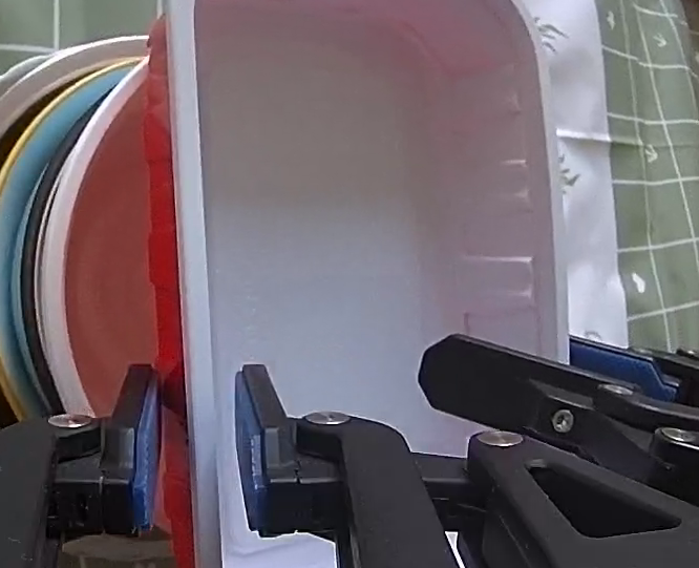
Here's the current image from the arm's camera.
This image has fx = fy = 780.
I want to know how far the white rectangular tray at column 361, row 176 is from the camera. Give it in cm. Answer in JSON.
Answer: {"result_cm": 19.9}
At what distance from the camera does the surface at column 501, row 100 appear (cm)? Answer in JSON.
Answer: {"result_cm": 20.7}
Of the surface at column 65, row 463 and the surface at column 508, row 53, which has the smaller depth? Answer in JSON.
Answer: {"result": "surface at column 65, row 463"}
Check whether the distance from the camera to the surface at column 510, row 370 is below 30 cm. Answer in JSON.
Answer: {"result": true}
